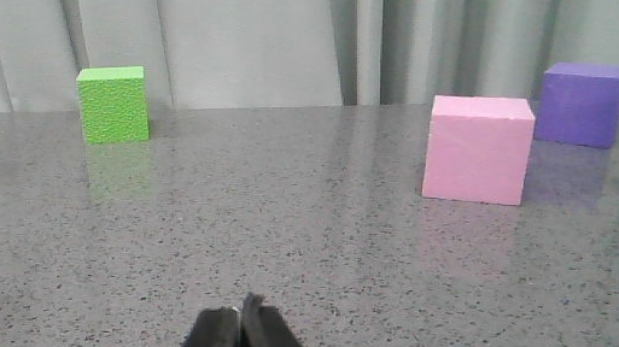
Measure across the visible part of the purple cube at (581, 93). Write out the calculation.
Physical span ≈ 7.1 cm
Edges: (574, 144), (586, 64)
Span in pixels = sqrt((586 - 574)^2 + (144 - 64)^2) = 81 px
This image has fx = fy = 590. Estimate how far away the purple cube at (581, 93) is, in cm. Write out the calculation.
Distance from the camera = focal length * physical span / span in pixels = 590 * 7.1 / 81 = 51.7 cm
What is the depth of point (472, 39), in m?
0.689
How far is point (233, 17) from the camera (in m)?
0.654
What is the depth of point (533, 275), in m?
0.314
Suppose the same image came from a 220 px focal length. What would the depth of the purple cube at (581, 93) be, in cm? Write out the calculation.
Distance from the camera = focal length * physical span / span in pixels = 220 * 7.1 / 81 = 19.3 cm
